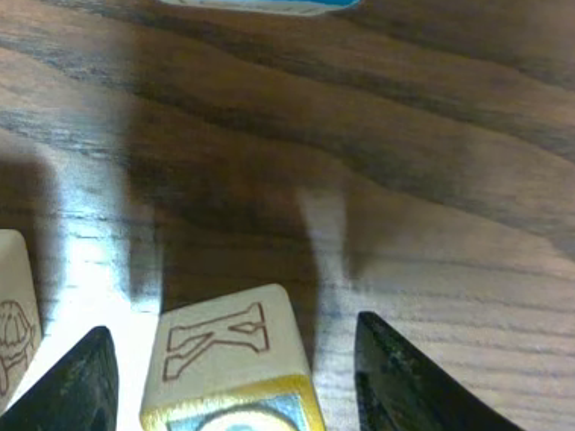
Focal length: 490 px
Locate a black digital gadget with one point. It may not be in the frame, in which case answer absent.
absent
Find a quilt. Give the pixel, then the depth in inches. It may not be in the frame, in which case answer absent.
absent
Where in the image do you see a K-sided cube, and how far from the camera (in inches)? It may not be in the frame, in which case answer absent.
226,360, 3 inches
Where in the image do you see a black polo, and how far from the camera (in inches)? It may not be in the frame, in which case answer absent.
absent
